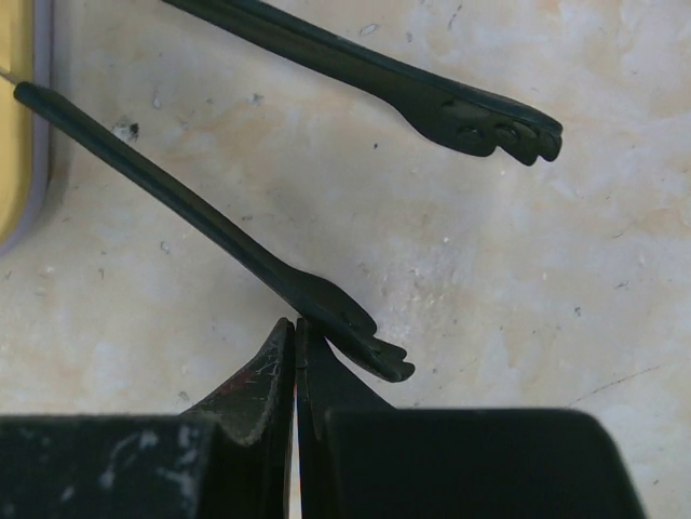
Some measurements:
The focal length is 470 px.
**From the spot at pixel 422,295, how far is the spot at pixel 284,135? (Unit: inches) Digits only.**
2.8

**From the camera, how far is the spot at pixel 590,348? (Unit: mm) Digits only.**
169

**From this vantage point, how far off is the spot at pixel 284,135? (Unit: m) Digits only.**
0.151

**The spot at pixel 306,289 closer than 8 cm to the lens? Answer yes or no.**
No

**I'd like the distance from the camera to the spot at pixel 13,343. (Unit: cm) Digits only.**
14.7

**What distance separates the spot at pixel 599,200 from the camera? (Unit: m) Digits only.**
0.164

